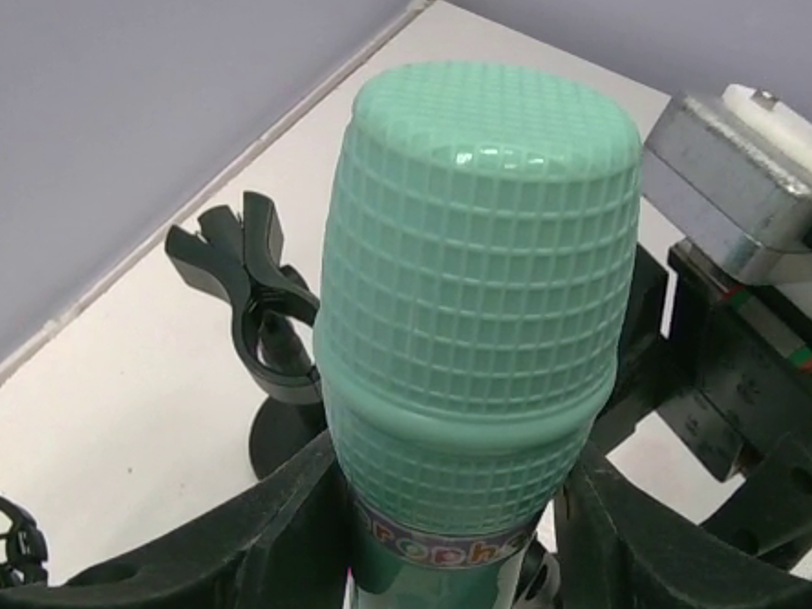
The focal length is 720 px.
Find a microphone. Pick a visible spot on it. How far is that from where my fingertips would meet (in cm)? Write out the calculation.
Where the fingertips would meet: pixel (456, 443), depth ≈ 14.9 cm
Microphone: pixel (480, 235), depth ≈ 8.1 cm
Ahead = object depth − fingertip depth = 8.1 − 14.9 = -6.8 cm
Right of the fingertips ≈ 0.6 cm
Down from the fingertips ≈ -3.2 cm
Straight-line distance = √(ahead² + right² + down²) = √((-6.8)² + 0.6² + (-3.2)²) = 7.5 cm
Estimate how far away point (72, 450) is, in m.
0.527
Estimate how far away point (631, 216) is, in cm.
9.1
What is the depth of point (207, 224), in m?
0.332
